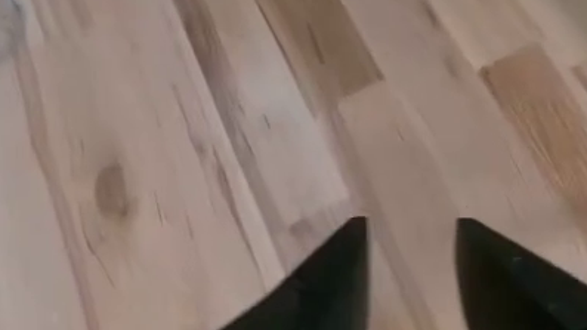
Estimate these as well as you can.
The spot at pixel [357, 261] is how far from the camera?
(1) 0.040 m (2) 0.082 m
2
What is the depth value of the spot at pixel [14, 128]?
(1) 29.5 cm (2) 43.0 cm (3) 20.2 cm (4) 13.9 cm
1
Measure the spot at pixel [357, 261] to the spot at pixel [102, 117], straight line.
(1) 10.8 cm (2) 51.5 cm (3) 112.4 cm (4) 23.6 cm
4
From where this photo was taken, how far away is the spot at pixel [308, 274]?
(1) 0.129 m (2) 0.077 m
2
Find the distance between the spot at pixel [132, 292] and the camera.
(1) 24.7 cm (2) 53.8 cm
1
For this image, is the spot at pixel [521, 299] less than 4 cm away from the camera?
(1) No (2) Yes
1
